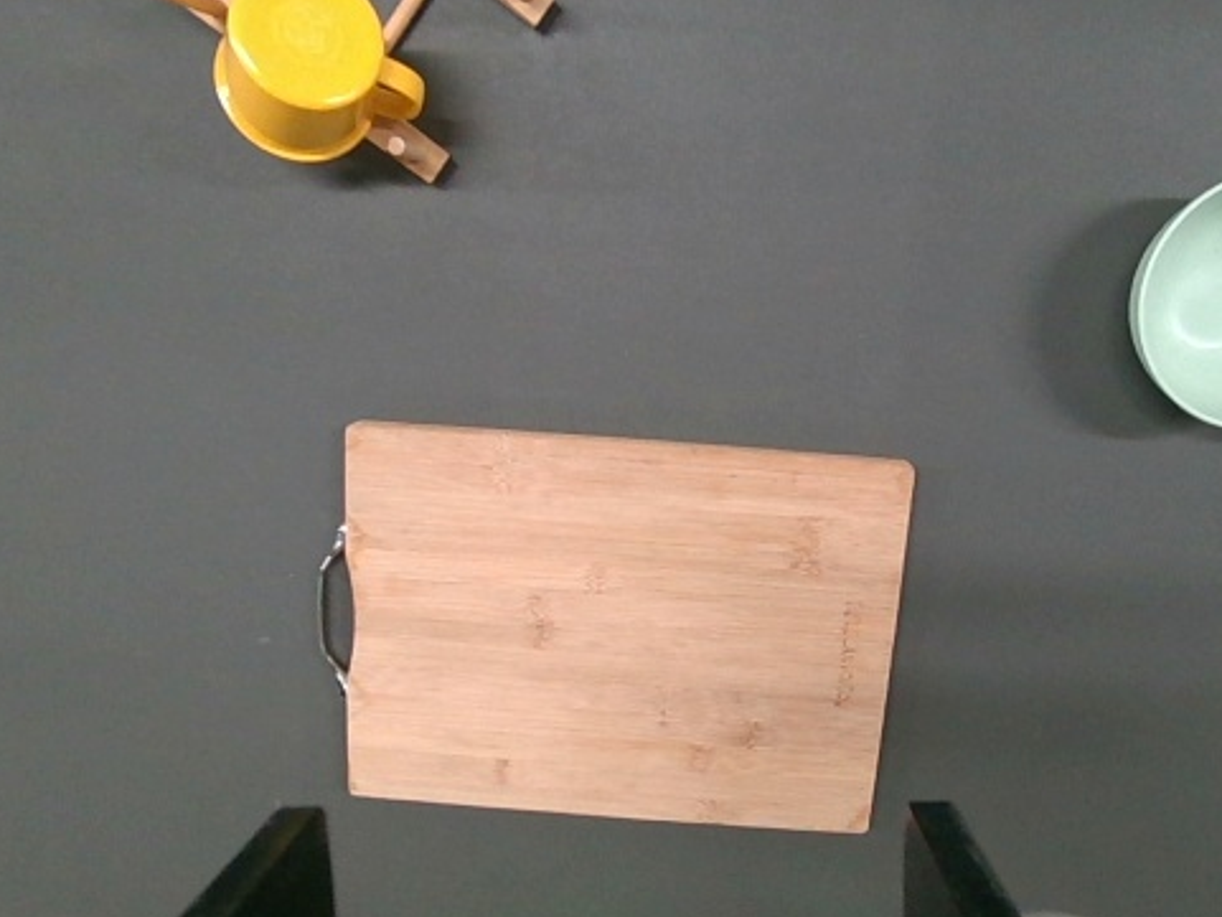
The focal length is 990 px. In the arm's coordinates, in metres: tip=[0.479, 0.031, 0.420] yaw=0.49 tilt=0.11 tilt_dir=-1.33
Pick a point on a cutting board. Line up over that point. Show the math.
Cutting board: at (611, 626)
Going straight down, the gripper lands at: (684, 464)
Error right in the picture ≈ -0.047 m
Error up in the picture ≈ -0.099 m
Picture right, in the arm's axes = (cos(yaw), sin(yaw)) = (cos(0.49), sin(0.49)) = (0.882, 0.471)
Picture up, in the arm's axes = (-sin(yaw), cos(yaw)) = (-0.471, 0.882)
Move = error right × picture right + error up × picture up = -0.047 × (0.882, 0.471) + (-0.099) × (-0.471, 0.882) = (0.005, -0.109) m
Goal = tip + move = (0.479, 0.031) + (0.005, -0.109) = (0.484, -0.078) m
Length of the move = √(0.005² + (-0.109)²) = 0.109 m
Lined up before the move (within 0.02 m)? 0.109 ≥ 0.02, so no
